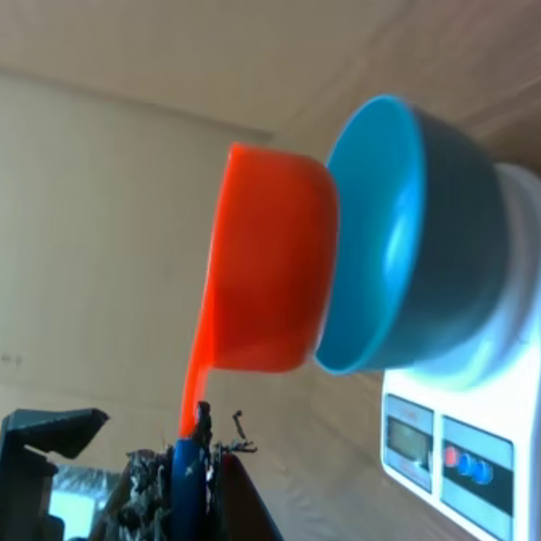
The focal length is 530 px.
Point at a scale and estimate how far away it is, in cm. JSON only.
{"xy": [470, 403], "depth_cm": 30.6}
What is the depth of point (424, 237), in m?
0.237
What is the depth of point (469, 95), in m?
0.402
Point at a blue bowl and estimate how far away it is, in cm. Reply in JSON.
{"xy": [424, 224], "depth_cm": 23.6}
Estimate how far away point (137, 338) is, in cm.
111.7
